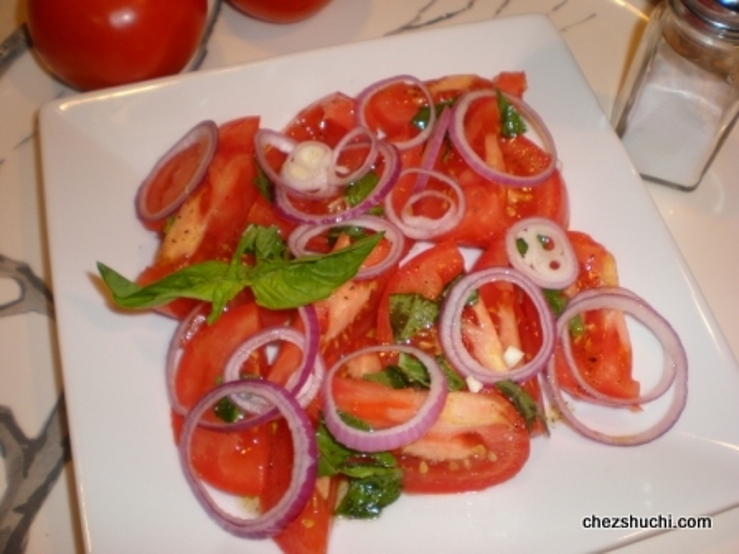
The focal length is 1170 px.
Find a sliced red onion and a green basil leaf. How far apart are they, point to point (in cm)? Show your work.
Sliced red onion: pixel (657, 391), depth ≈ 39.2 cm
Green basil leaf: pixel (177, 286), depth ≈ 36.8 cm
Difference across the image ≈ 16.1 cm
Depth difference = 39.2 - 36.8 = 2.4 cm
Distance = √(difference across the image² + depth difference²) = √(16.1² + 2.4²) = 16.3 cm
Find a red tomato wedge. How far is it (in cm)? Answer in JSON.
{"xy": [451, 441], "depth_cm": 37.4}
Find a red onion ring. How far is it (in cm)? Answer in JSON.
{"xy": [299, 465], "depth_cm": 35.7}
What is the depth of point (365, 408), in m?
0.370
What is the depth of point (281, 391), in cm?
36.6
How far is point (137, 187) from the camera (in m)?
0.422
